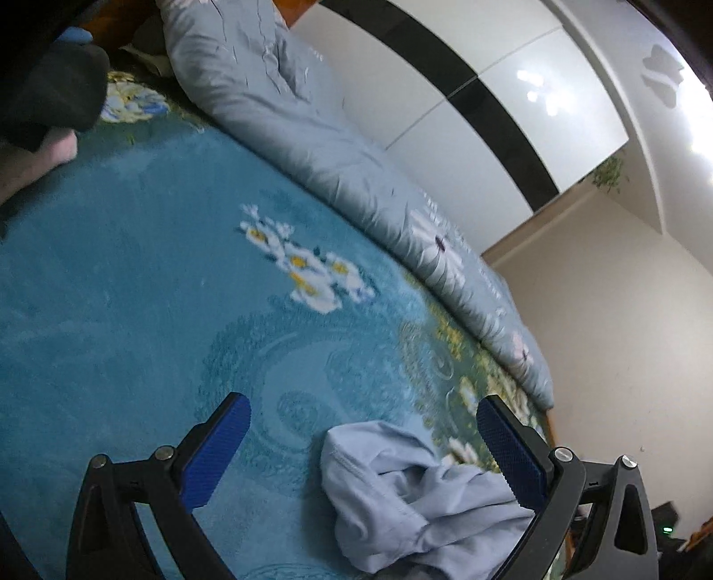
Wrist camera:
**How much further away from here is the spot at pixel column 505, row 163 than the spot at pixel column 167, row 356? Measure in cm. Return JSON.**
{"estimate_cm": 114.5}

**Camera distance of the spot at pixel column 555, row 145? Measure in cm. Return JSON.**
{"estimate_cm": 115.0}

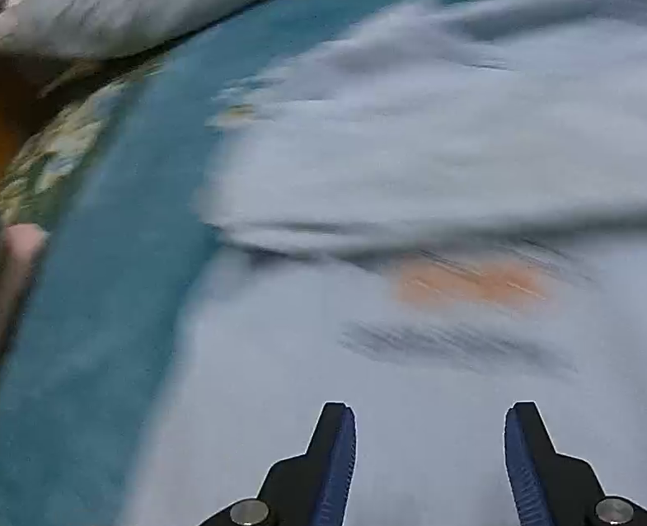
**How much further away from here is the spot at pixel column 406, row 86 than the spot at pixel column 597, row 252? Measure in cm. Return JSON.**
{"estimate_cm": 11.4}

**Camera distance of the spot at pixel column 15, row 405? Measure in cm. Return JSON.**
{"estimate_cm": 39.8}

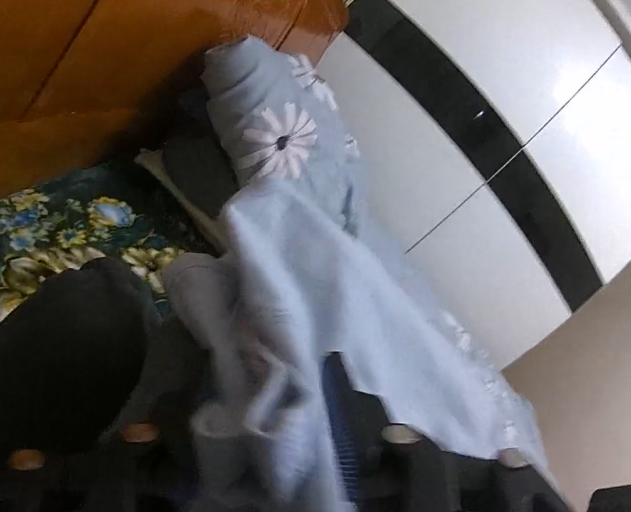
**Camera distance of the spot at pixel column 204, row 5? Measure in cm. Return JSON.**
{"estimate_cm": 41.9}

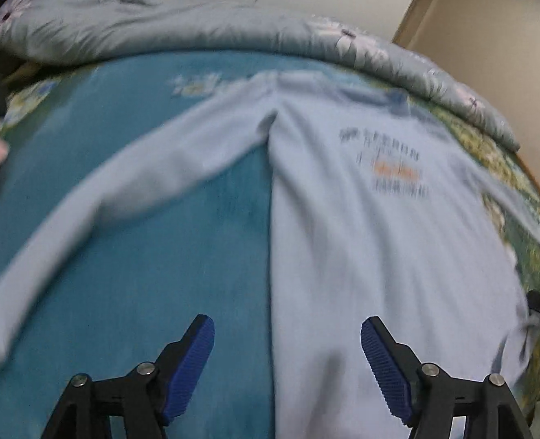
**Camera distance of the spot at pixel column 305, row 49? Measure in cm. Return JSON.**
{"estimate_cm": 43.4}

